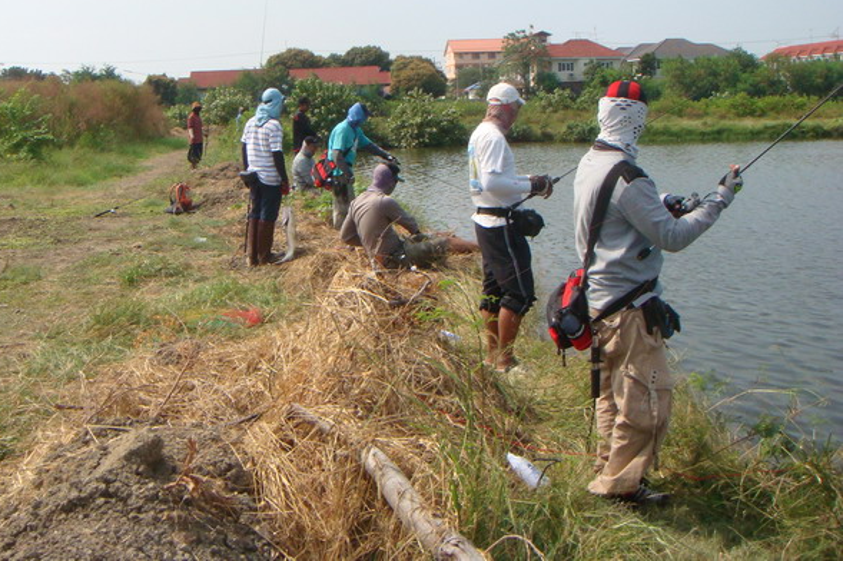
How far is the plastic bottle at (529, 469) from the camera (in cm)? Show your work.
Endpoints: (506, 454), (543, 486)
Actual span: about 21.5 cm
Span in the image = sqrt((543 - 506)^2 + (486 - 454)^2) = 49 px
Focal length: about 800 px
Distance = focal length * actual span / span in the image = 800 * 21.5 / 49 = 351.0 cm
